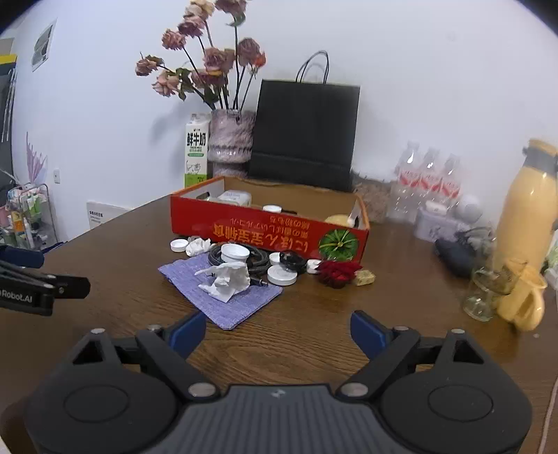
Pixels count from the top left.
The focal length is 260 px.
In the real scene, the spot at 242,219 and the spot at 144,216 are separated by 273 millimetres, point to point.
In the real scene, the spot at 282,246 and the spot at 105,86 are separated by 1112 millimetres, point to point.
In the real scene, the spot at 135,247 and the spot at 394,278 are separated by 422 millimetres, point to point.
The camera sees the spot at 242,219 at a depth of 387 millimetres.
In camera coordinates, the spot at 243,193 has a depth of 550 millimetres.
The estimated depth of the spot at 282,246 from the camera is 392 millimetres.
Out of the spot at 135,247 and the spot at 105,86, closest to the camera is the spot at 135,247.
The distance from the camera to the spot at 144,216 comes out to 512 millimetres.
